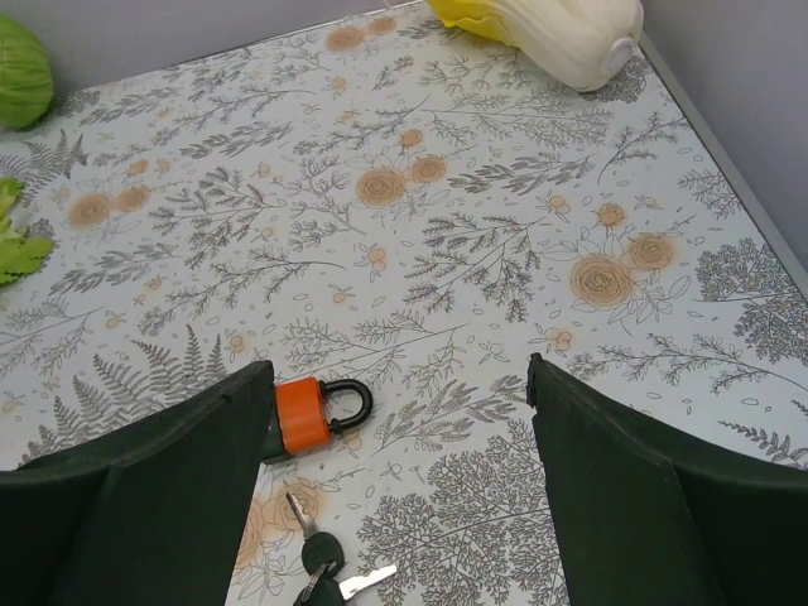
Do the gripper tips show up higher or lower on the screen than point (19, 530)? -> higher
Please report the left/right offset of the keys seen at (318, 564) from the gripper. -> left 2 in
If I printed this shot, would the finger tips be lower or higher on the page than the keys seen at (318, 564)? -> higher
